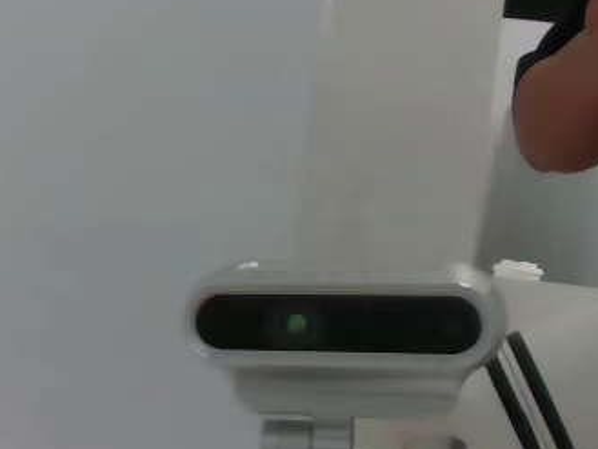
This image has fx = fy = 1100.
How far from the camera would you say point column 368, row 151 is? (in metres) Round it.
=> 1.39
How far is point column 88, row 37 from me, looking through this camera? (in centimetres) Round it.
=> 75
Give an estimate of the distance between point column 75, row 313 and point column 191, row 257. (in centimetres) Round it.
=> 9
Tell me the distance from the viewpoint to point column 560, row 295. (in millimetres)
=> 1886
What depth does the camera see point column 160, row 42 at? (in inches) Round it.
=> 30
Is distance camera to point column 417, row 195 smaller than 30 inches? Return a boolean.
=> False
